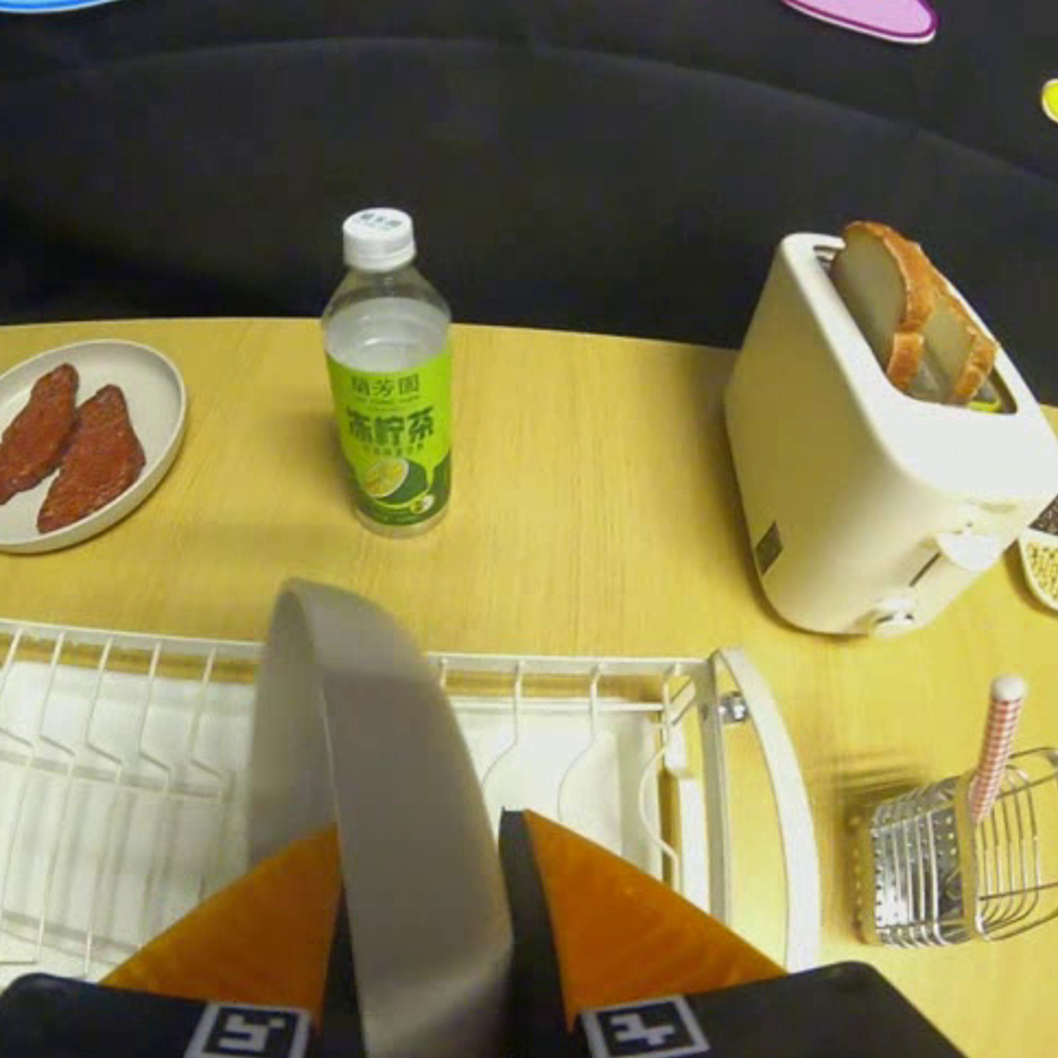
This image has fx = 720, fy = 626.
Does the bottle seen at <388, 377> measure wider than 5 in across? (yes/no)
No.
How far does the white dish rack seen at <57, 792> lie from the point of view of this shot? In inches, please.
12.5 in.
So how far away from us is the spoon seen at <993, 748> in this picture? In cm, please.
20.9 cm.
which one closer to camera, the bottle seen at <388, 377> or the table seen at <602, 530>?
The bottle.
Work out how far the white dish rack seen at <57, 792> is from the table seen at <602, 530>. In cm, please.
35.9 cm.
